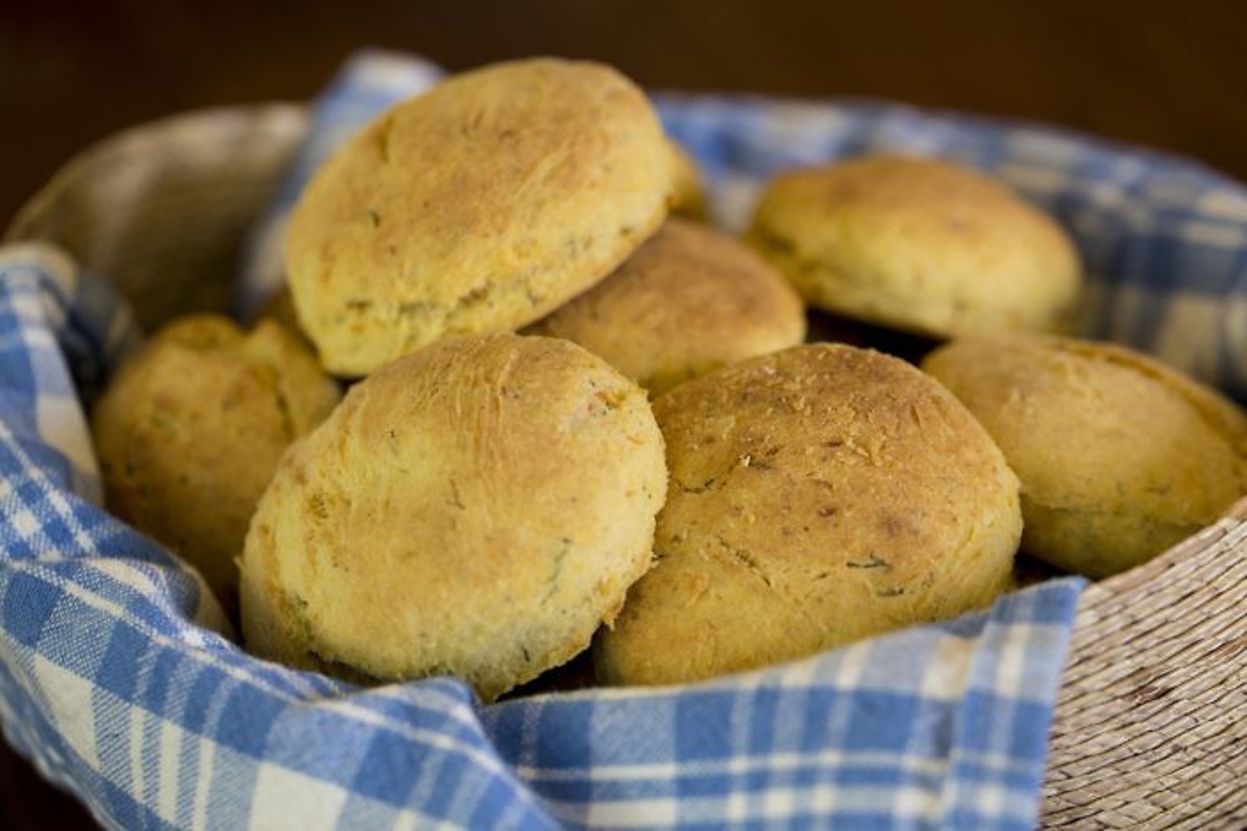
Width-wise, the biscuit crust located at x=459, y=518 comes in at seven centimetres.
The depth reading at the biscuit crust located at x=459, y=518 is thirty-three centimetres.
